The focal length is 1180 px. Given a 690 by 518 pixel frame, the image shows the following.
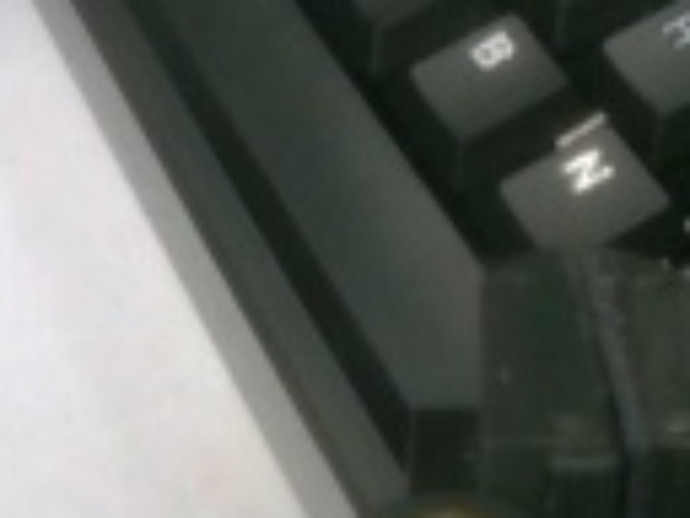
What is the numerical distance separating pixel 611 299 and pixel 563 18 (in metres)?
0.052

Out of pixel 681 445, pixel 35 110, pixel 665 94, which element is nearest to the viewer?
pixel 681 445

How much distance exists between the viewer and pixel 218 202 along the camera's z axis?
0.133 m

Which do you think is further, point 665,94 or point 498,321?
point 665,94

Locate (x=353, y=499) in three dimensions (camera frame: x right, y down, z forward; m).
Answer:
(0.001, 0.024, 0.116)

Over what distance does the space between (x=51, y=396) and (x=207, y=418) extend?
19 mm

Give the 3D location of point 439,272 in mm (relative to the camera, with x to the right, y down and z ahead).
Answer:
(10, 1, 119)

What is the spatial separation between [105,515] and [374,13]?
2.51 inches

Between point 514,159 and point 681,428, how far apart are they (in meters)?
0.055

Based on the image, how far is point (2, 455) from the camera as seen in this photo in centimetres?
13.8

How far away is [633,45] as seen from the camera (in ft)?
0.413

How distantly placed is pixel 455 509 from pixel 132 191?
3.65 inches

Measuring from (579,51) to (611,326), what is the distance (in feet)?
0.175

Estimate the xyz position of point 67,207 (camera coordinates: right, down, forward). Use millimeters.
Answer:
(-35, -7, 154)

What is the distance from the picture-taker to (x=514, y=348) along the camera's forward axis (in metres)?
0.084

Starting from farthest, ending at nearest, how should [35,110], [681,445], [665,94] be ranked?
[35,110] > [665,94] > [681,445]

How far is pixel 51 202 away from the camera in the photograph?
15.5 cm

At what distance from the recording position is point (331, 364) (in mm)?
119

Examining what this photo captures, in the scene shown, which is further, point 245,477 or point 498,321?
point 245,477

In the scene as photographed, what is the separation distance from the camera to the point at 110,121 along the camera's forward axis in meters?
0.159

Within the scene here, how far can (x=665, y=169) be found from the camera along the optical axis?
121mm

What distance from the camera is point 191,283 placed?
0.144 m
